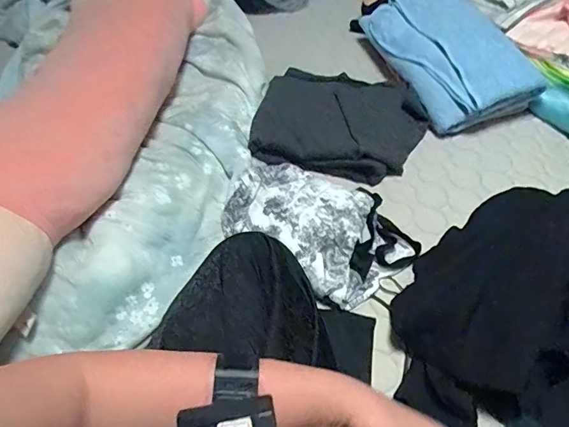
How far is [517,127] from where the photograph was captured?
800mm

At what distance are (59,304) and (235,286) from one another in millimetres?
246

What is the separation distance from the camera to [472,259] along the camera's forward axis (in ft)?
1.846

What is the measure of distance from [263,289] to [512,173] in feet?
1.591

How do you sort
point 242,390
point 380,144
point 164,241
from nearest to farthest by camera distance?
point 242,390 < point 164,241 < point 380,144

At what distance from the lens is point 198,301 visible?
515 millimetres

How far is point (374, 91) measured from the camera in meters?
0.841

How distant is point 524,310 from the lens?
506mm

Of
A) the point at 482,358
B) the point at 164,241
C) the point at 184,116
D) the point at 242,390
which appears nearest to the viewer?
the point at 242,390

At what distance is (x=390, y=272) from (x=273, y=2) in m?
0.776

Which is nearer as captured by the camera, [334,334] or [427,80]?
[334,334]

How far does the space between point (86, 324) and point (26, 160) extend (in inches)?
8.93

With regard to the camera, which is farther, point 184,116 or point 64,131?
point 184,116

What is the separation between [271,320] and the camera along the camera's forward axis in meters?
0.494

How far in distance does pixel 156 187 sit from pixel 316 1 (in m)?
0.718

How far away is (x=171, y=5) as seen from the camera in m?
0.889

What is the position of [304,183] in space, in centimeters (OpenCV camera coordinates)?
(3.3, -4.8, 73.1)

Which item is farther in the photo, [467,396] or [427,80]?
[427,80]

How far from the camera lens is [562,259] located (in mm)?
539

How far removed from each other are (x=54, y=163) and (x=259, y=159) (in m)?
0.323

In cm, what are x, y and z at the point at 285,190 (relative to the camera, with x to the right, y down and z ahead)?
(0.1, -3.7, 72.5)

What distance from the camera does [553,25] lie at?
85.9 centimetres

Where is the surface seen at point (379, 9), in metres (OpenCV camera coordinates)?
(0.198, -0.424, 0.934)
